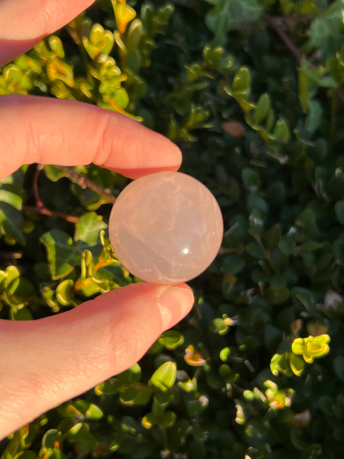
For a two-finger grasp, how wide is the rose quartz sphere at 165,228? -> 30mm, roughly.
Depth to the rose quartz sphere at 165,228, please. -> Roughly 151mm.
